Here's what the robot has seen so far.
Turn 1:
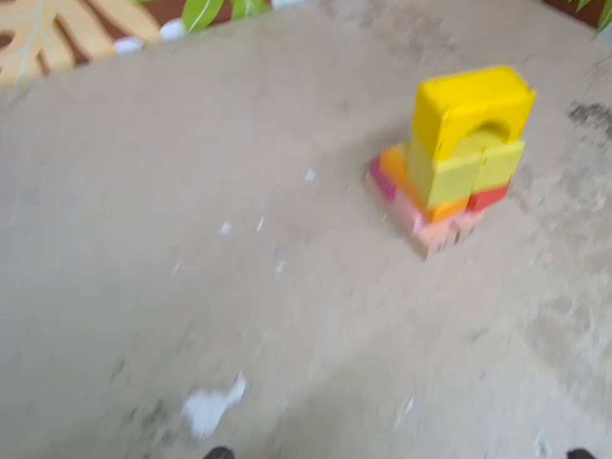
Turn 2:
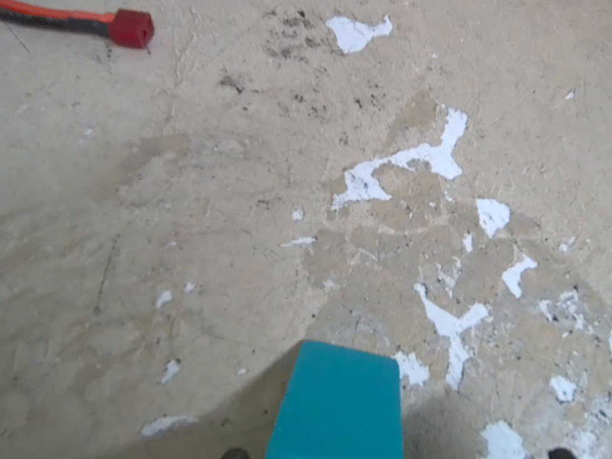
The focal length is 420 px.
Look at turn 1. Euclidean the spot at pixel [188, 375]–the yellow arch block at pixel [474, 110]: 195 mm.
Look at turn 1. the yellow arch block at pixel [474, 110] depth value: 198 mm.
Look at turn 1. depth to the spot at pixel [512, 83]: 209 mm.
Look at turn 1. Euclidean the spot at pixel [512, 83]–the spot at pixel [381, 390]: 170 mm.
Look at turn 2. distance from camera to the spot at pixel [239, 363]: 126 mm.
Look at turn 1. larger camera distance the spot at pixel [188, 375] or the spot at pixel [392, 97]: The spot at pixel [392, 97].
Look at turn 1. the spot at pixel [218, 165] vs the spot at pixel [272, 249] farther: The spot at pixel [218, 165].
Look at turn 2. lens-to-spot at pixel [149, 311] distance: 134 mm.
